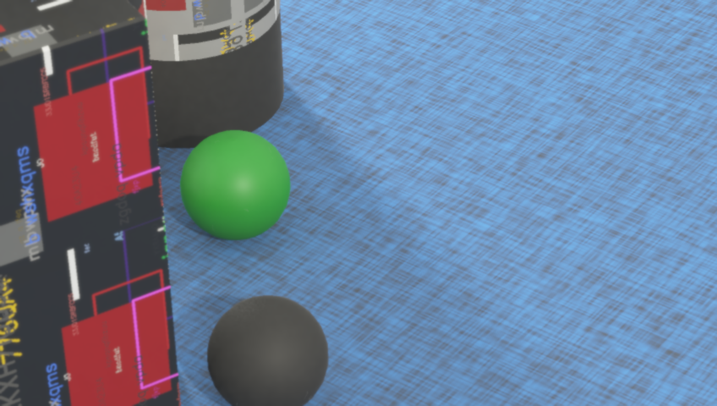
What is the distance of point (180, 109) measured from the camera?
0.86 m

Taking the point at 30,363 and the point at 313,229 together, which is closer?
the point at 30,363

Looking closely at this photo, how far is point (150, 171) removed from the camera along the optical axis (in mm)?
580

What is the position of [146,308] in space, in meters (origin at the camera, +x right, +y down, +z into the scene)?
(-0.057, 0.028, 0.604)

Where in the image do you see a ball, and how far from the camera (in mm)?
(235, 185), 797 mm

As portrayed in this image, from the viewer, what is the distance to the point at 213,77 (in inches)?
33.68

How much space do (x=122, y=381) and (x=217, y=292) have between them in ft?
0.62

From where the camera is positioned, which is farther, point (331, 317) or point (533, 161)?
point (533, 161)

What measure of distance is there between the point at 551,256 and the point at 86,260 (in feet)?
0.88

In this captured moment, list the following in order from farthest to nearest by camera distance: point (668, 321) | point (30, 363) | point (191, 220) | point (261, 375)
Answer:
point (191, 220), point (668, 321), point (261, 375), point (30, 363)

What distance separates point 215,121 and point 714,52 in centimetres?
20.9

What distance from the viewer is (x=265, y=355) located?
719mm

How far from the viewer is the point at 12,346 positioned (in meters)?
0.59

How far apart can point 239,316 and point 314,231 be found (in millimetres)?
106

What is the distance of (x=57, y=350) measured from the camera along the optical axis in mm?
594

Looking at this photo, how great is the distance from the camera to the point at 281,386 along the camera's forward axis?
0.72m

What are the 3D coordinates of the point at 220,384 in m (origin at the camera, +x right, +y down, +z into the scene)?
(-0.045, 0.058, 0.729)

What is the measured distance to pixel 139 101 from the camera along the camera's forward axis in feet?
1.86
